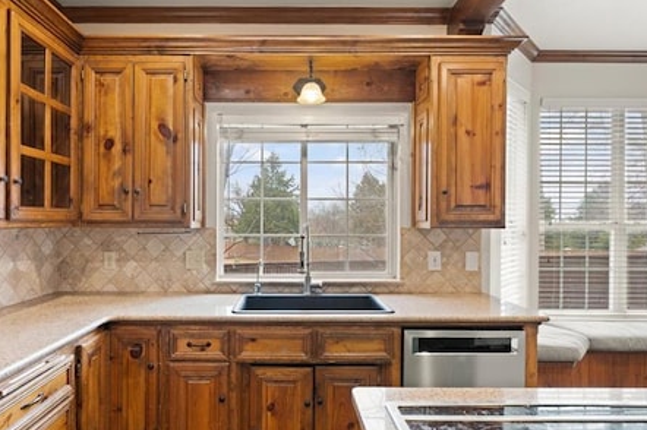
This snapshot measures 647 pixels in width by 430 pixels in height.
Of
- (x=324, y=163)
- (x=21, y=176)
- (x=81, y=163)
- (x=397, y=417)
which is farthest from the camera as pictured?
(x=324, y=163)

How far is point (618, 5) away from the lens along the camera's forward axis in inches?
123

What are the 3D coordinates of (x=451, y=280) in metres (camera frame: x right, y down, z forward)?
(0.80, 0.41, 3.16)

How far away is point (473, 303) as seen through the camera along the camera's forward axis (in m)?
2.79

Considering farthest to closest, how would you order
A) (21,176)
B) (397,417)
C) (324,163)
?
(324,163)
(21,176)
(397,417)

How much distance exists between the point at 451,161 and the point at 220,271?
1.56 meters

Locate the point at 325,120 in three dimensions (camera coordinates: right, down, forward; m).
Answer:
(0.01, -0.59, 3.21)

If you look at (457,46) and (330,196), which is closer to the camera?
(457,46)

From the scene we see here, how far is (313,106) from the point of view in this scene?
3219 mm

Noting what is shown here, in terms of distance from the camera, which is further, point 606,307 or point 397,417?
point 606,307

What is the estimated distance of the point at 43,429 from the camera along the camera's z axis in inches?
70.0

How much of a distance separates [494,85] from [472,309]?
1.24m

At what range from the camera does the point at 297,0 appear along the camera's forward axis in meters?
3.07

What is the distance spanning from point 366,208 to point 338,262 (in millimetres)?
400

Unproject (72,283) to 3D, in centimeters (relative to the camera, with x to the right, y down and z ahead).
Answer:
(-154, 42, 311)

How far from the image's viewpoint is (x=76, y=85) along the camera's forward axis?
2764mm

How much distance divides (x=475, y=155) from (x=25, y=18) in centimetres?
227

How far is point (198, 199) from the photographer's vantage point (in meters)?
3.01

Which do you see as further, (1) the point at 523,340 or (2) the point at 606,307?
(2) the point at 606,307

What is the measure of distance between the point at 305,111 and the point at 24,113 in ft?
5.12

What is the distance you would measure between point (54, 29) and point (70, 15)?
2.58 feet

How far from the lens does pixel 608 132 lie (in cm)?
381

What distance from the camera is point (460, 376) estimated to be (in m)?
2.44
